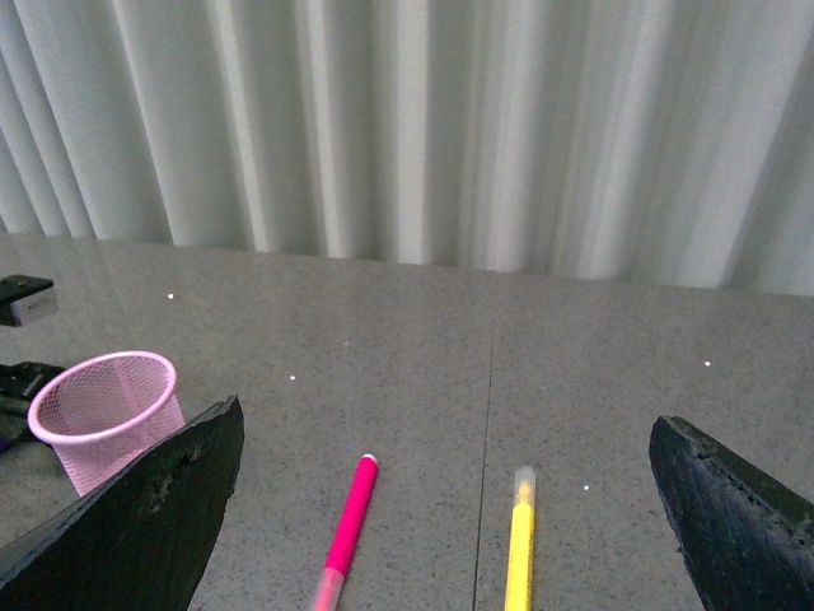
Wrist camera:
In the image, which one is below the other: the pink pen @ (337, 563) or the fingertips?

the pink pen @ (337, 563)

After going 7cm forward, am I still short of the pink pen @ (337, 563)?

yes

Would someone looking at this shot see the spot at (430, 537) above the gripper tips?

no

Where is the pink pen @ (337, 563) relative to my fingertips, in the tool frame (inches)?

2.1 left, 9.1 down, 4.8 forward

